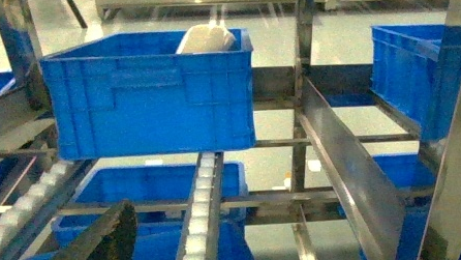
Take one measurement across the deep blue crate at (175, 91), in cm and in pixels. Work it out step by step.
Physical size ≈ 30.0 cm
Edge pixels: (52, 99), (251, 87)
Size in the image = √((251 − 52)² + (99 − 87)²) = 199 px
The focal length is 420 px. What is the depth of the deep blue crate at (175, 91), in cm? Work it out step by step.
Distance from the camera = focal length × physical size ÷ size in the image = 420 × 30.0 ÷ 199 = 63.3 cm
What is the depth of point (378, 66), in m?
1.019
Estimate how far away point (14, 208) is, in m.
0.533
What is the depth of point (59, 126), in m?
0.643
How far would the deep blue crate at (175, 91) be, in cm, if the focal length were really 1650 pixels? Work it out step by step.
Distance from the camera = focal length × physical size ÷ size in the image = 1650 × 30.0 ÷ 199 = 248.7 cm
